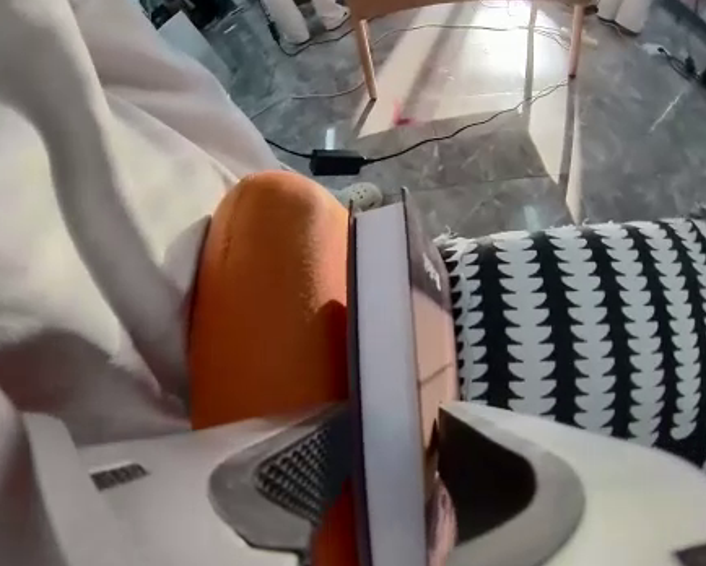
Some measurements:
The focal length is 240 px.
Is the point at column 407, row 135 farther from the camera than the book seen at column 387, row 343?
a. Yes
b. No
a
Distance of the point at column 537, row 238 from the lens?
a. 27.3 centimetres
b. 19.3 centimetres
a
What's the straight distance from the book seen at column 387, row 343 over to the point at column 464, row 74?
a. 497.5 centimetres
b. 249.7 centimetres
c. 125.3 centimetres
c
which of the point at column 464, row 74 and the point at column 235, row 371 does the camera see from farther away
a. the point at column 235, row 371
b. the point at column 464, row 74
b
How far does the point at column 605, row 376 lie from the point of view of this shot?
a. 27.6 centimetres
b. 18.3 centimetres
b
